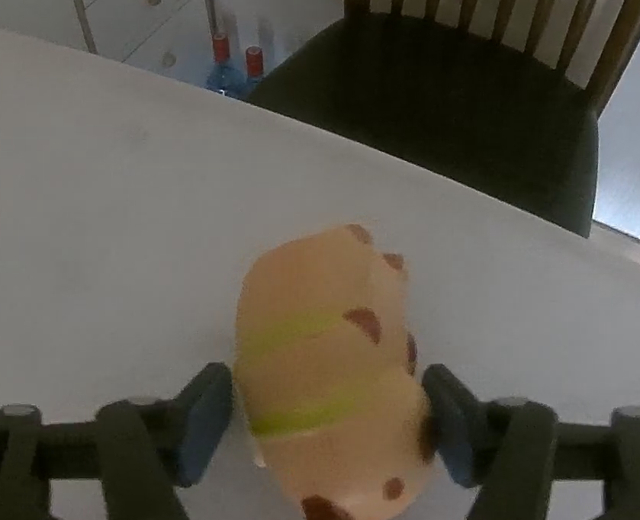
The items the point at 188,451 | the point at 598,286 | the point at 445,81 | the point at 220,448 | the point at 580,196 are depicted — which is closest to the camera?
the point at 188,451

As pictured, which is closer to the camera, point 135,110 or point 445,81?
point 135,110

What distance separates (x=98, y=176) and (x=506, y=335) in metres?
0.156

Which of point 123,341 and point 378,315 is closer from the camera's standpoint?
point 378,315

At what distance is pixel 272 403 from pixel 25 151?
0.172m

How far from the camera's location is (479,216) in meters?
0.194

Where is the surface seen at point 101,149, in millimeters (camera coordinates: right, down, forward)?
(-87, -44, 211)

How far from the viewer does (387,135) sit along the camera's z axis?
0.639 m

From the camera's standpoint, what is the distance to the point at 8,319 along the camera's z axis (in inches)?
6.80

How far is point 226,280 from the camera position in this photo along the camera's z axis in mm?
181

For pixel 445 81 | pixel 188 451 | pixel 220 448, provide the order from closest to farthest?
pixel 188 451 → pixel 220 448 → pixel 445 81

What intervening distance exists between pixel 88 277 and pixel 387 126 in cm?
51.6

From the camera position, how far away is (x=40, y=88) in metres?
0.231

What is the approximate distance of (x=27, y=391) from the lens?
160 mm

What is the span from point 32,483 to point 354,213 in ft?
0.478

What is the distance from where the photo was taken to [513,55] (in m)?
0.722

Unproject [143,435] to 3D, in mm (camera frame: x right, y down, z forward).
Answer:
(-26, 26, 79)

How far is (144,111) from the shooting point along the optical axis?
8.70 inches

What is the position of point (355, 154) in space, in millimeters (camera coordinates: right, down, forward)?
(13, -39, 209)

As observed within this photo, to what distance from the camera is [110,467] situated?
0.229 feet

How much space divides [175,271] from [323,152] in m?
0.071

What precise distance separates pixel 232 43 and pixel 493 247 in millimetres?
978

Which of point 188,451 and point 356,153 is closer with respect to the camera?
point 188,451
